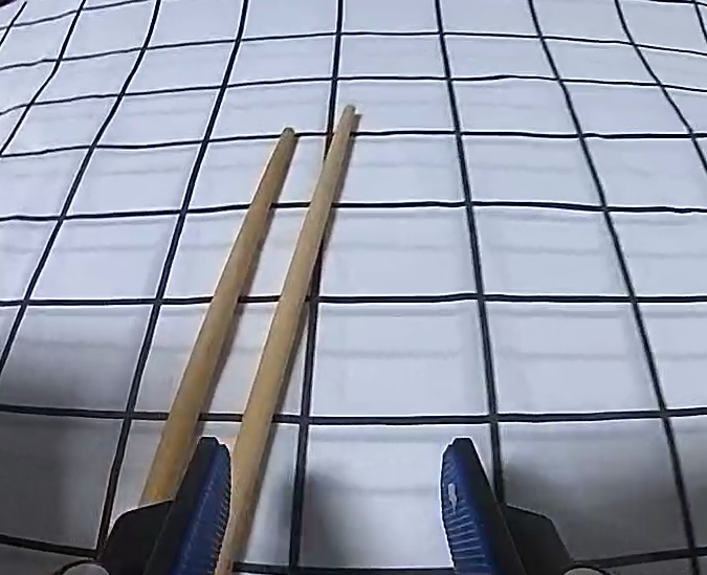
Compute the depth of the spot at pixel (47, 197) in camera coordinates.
8.6 in.
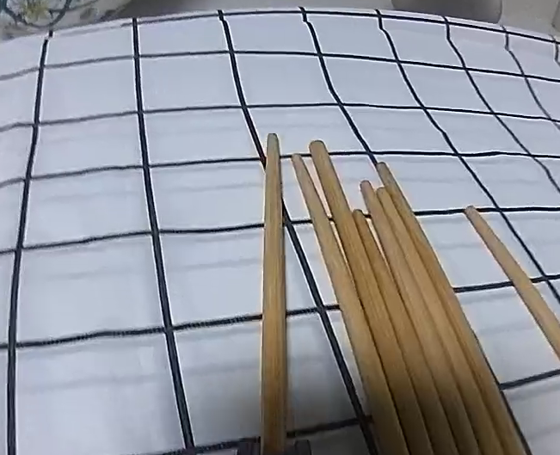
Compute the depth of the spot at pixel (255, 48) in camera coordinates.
10.3 in.
